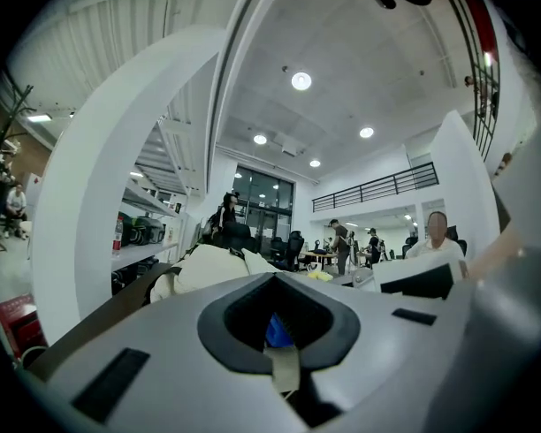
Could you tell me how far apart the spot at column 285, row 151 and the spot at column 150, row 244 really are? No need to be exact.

5.45 meters

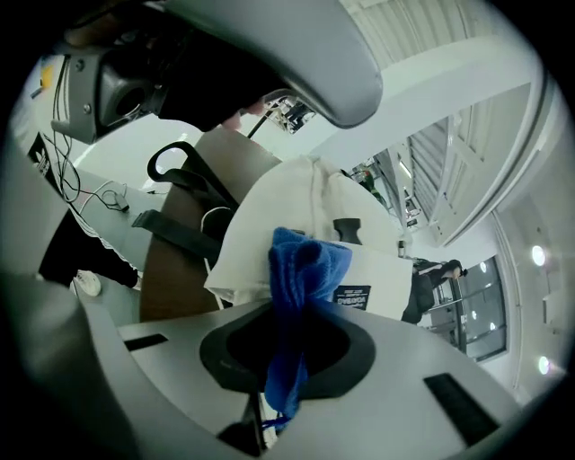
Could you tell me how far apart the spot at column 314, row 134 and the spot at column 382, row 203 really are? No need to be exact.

1.26 meters

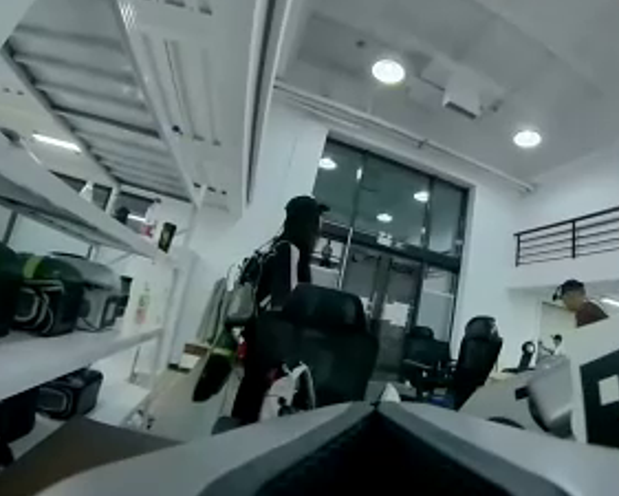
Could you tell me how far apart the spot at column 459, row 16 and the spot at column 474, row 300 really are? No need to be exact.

5.19 meters

